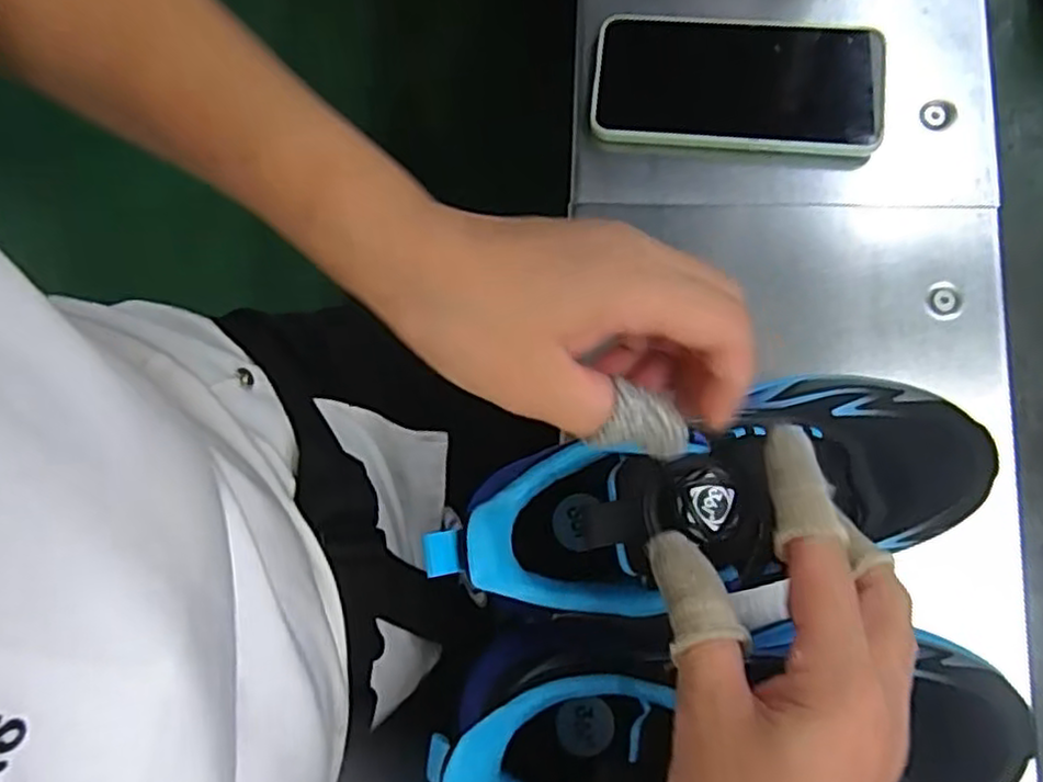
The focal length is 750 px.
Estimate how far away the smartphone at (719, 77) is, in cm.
42.5
